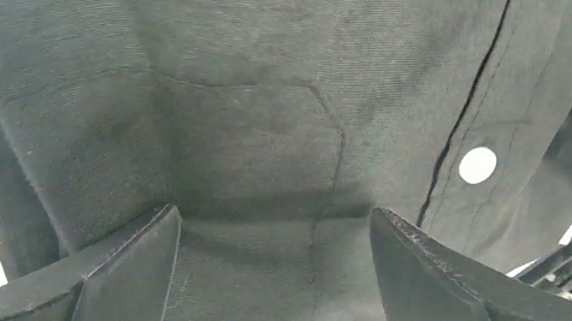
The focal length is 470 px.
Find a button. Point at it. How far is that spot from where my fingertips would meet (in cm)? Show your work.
Where the fingertips would meet: at (271, 217), depth ~ 14.9 cm
Button: at (477, 165), depth ~ 17.4 cm
Ahead = object depth - fingertip depth = 17.4 - 14.9 = 2.5 cm
Right of the fingertips ~ 7.6 cm
Down from the fingertips ~ -1.6 cm
Straight-line distance = sqrt(ahead**2 + right**2 + down**2) = sqrt(2.5**2 + 7.6**2 + (-1.6)**2) = 8.2 cm
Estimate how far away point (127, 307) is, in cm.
10.4
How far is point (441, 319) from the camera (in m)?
0.086
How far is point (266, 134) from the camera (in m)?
0.133
